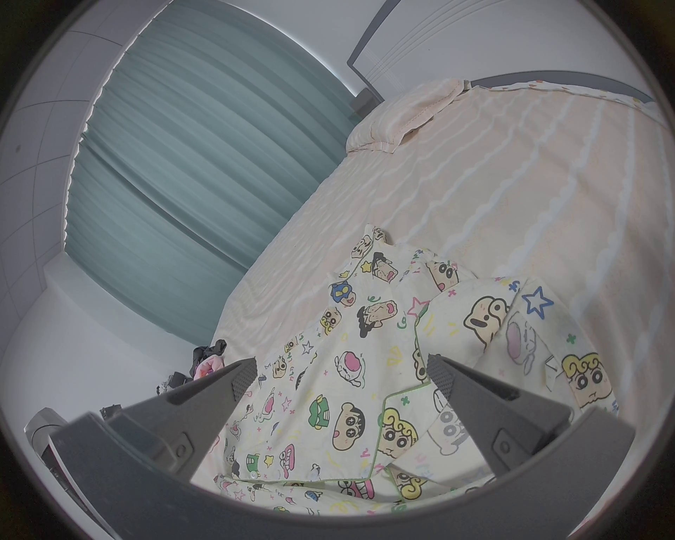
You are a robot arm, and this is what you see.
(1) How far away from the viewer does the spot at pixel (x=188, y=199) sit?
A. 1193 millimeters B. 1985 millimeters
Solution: A
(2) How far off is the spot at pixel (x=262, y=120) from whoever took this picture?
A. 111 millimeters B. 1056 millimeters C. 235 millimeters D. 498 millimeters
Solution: B
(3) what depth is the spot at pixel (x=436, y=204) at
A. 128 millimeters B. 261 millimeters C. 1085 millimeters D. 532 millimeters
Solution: B
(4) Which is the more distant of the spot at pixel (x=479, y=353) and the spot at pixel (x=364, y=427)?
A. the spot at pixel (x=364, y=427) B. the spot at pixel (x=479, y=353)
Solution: A
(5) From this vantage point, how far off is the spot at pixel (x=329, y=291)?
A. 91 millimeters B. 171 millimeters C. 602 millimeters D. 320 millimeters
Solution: D
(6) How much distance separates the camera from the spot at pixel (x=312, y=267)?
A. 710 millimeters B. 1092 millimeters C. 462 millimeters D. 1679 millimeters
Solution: C
